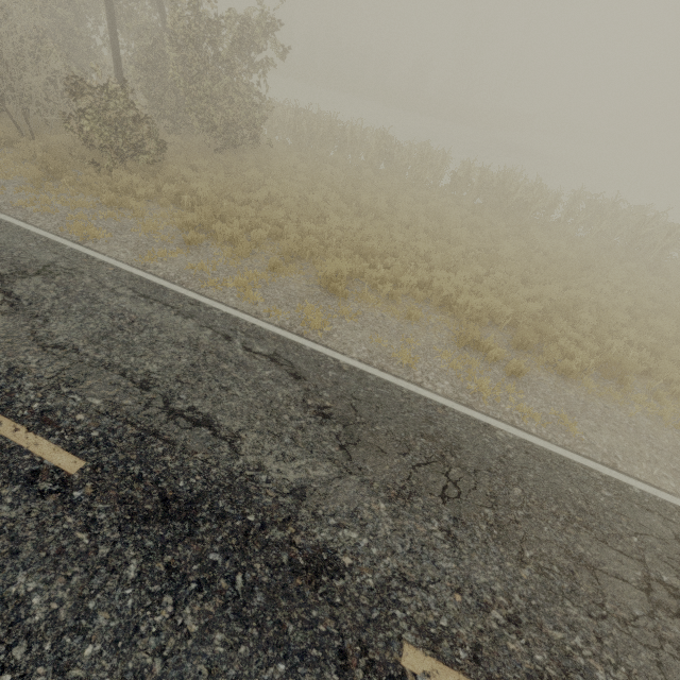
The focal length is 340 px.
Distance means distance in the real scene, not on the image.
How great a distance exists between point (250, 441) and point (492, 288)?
27.2 ft

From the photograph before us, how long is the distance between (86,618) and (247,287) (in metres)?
5.90

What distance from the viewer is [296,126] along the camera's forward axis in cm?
1741

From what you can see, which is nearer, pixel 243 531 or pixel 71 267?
pixel 243 531

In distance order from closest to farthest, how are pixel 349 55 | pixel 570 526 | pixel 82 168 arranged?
pixel 570 526 < pixel 82 168 < pixel 349 55

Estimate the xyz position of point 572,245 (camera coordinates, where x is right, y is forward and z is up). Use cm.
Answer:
(957, 1402, 388)

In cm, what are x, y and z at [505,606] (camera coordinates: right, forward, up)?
(185, 380, -298)

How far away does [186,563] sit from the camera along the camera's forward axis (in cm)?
356

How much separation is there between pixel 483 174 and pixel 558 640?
16157mm

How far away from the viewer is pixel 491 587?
392cm

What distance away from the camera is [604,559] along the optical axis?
442 centimetres

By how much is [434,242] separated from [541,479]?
7.91 meters

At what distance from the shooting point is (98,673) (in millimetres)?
2893

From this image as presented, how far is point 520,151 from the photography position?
3300 centimetres

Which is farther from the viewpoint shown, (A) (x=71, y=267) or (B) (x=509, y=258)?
(B) (x=509, y=258)

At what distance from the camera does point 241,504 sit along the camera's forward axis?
4.09 m

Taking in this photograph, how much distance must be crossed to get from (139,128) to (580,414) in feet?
47.1

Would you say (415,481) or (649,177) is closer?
(415,481)

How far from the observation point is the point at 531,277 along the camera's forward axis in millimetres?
10875

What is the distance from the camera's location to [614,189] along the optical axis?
91.3 feet

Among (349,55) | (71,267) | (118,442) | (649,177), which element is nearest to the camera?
(118,442)
